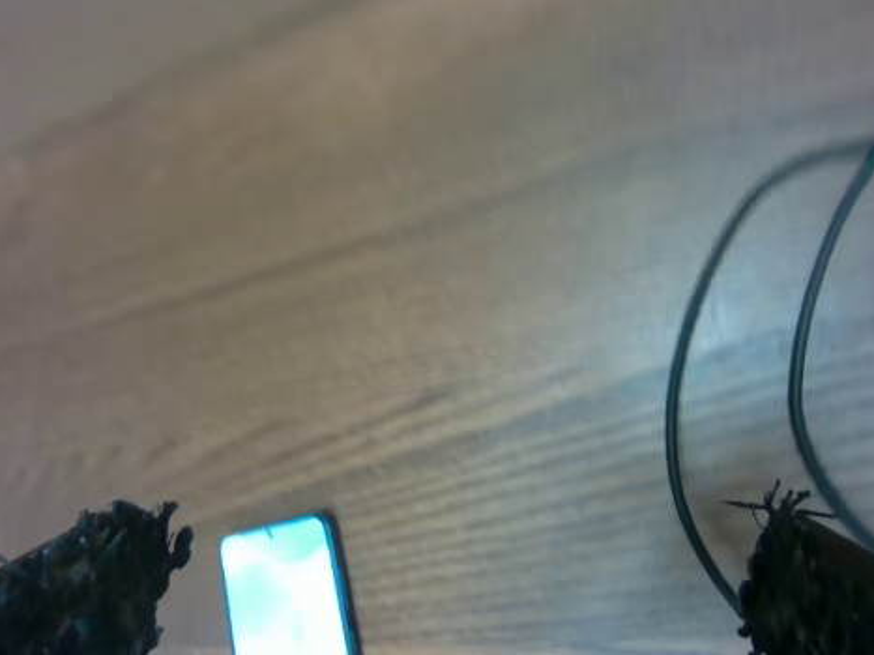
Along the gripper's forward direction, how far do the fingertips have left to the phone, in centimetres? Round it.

around 15 centimetres

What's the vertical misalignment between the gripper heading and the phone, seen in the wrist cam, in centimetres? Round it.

down by 20 centimetres

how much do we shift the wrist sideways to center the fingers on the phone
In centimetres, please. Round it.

left by 9 centimetres

